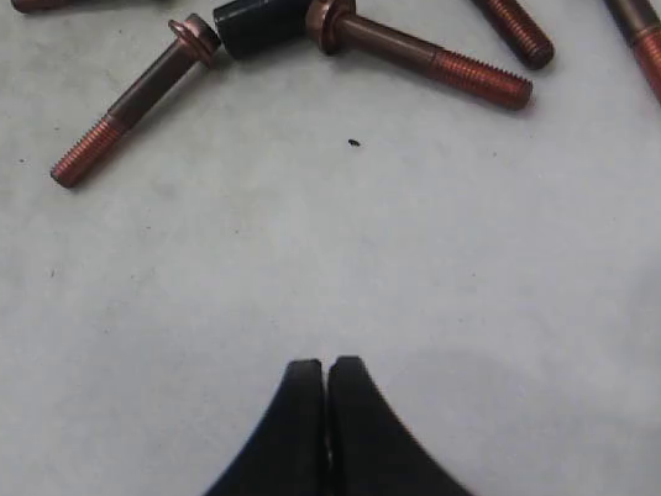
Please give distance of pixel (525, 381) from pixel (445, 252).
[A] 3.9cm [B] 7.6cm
[A]
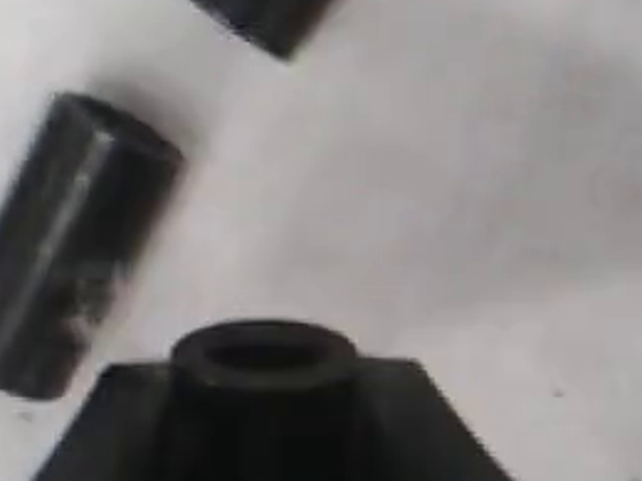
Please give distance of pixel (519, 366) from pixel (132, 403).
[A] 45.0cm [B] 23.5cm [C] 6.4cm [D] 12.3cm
[C]
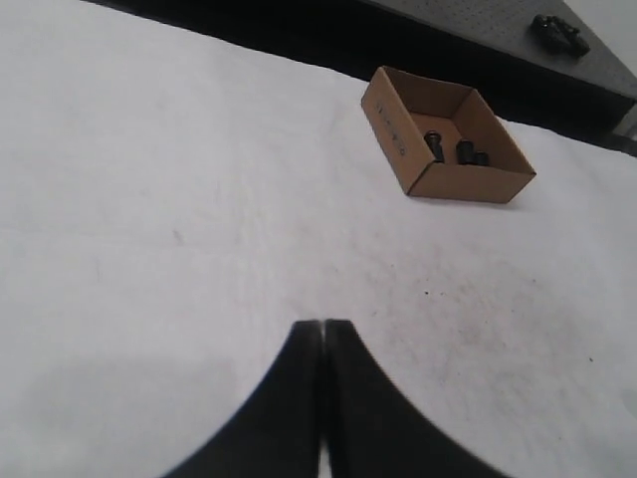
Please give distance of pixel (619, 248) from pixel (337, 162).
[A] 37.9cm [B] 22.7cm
[A]
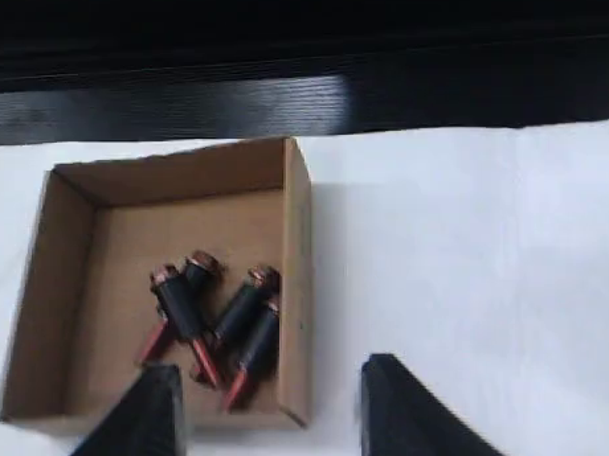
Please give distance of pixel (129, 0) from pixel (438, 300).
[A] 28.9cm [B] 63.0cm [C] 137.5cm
[A]
